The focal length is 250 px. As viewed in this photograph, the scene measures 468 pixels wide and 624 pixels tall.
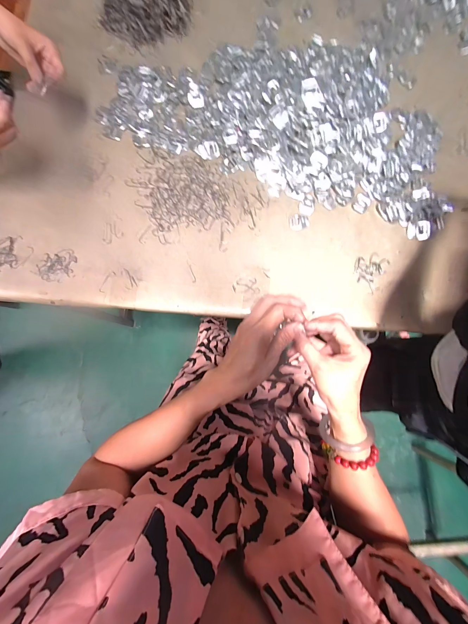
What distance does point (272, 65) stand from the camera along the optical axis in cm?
51.4

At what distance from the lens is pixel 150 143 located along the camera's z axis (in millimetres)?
513

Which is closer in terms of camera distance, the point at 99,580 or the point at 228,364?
the point at 99,580

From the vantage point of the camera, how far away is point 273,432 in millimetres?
408

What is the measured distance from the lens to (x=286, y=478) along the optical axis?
34.8 cm

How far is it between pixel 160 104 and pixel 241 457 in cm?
68.0

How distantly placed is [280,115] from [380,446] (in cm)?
135.0

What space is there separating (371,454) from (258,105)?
62.7cm

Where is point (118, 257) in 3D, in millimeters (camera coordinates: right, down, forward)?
(-219, -103, 473)

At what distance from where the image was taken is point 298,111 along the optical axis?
0.481 m

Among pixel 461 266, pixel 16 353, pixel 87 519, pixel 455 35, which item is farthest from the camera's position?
pixel 16 353

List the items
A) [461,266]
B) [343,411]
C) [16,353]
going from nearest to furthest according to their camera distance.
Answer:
[343,411] < [461,266] < [16,353]

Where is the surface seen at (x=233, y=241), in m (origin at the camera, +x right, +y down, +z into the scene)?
(-0.001, -0.138, 0.489)

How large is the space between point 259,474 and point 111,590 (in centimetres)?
22.6

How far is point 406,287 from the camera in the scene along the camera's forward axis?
483 mm

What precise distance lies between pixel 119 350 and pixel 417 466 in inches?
58.12

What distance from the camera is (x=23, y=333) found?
118.4cm

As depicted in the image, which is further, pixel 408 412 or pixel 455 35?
pixel 455 35

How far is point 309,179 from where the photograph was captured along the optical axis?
50.4 cm

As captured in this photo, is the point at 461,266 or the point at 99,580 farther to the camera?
the point at 461,266

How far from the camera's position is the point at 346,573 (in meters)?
0.217

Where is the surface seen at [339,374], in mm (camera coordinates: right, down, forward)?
(117, 69, 278)

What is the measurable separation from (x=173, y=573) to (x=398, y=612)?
7.03 inches
